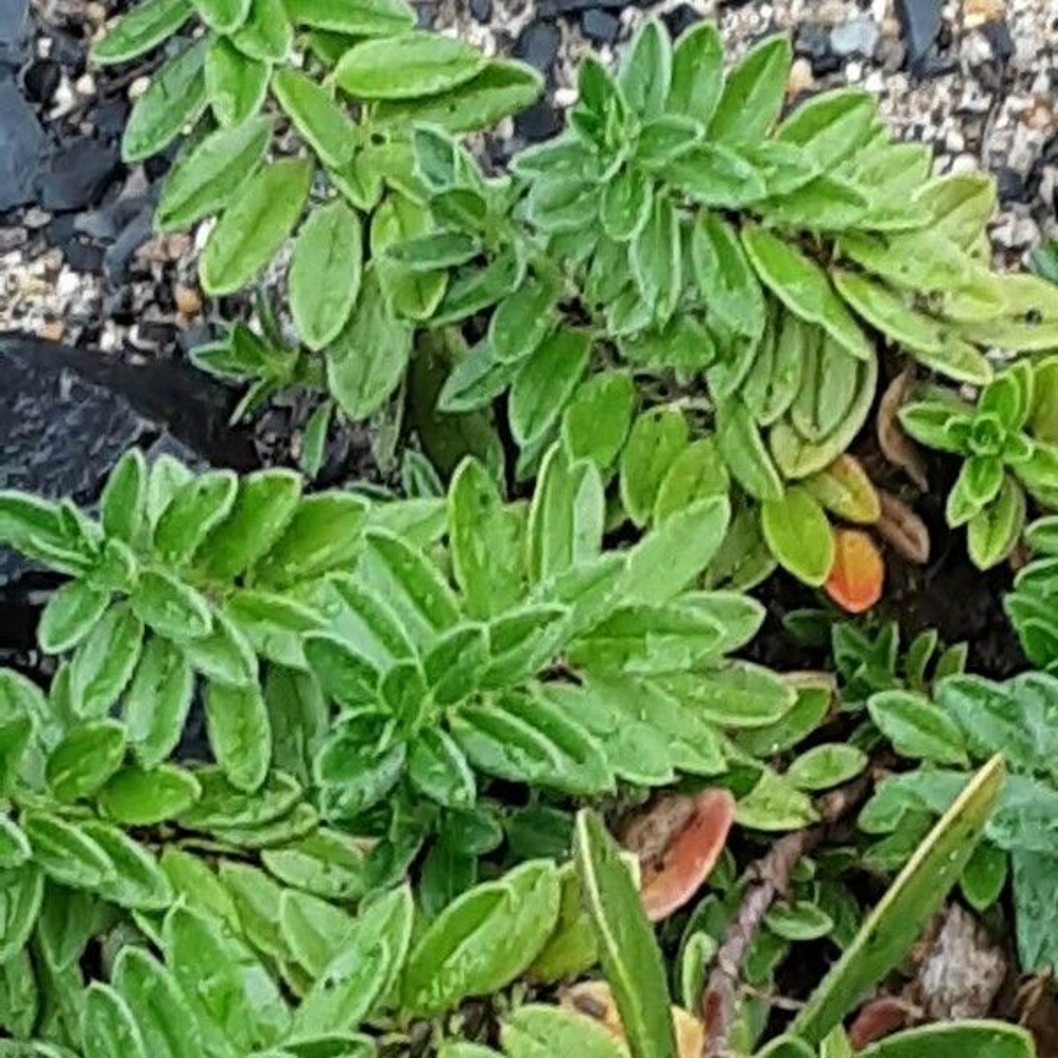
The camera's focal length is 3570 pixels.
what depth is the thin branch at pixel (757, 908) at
I'd say 16.9 in.
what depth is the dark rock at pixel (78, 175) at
I'd say 20.6 in.
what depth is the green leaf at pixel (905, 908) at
I'd say 14.7 in.
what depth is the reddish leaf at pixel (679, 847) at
I'd say 16.6 in.
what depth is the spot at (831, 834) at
I'd say 17.8 in.
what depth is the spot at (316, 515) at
I'd say 16.6 in.
